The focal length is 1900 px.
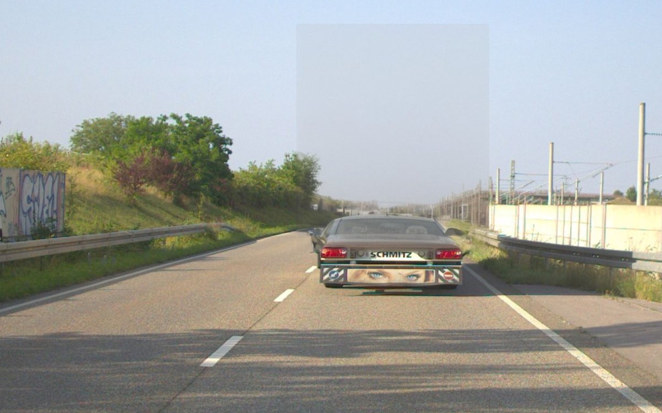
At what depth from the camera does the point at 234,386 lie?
14913 millimetres

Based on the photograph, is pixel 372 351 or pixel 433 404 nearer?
pixel 433 404

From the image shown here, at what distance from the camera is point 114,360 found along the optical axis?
17.4 meters

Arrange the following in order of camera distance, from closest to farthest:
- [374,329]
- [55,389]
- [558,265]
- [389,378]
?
[55,389]
[389,378]
[374,329]
[558,265]

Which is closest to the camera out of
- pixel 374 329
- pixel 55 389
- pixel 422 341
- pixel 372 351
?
pixel 55 389

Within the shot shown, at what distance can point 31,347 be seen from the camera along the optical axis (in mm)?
18789

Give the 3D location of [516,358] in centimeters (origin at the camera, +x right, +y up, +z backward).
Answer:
(175, -143, -1784)

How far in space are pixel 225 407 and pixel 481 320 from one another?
10150 millimetres

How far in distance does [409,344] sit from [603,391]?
4652mm

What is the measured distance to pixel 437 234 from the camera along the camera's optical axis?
105 feet

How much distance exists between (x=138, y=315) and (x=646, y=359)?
7.95 meters

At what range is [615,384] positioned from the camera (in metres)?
15.3

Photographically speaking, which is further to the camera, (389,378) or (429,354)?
(429,354)

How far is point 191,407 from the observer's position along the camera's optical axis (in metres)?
13.5

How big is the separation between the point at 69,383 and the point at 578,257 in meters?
23.7

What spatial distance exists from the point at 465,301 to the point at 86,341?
895 centimetres

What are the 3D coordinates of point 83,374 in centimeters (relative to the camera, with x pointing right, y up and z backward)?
(-209, -141, -1610)

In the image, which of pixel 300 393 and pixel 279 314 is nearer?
pixel 300 393

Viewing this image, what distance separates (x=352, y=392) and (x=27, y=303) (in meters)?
12.5

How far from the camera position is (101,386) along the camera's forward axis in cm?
1496

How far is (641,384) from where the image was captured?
15.3m

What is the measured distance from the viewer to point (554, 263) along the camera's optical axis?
36986 mm

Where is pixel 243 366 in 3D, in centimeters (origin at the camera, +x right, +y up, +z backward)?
(-77, -140, -1673)
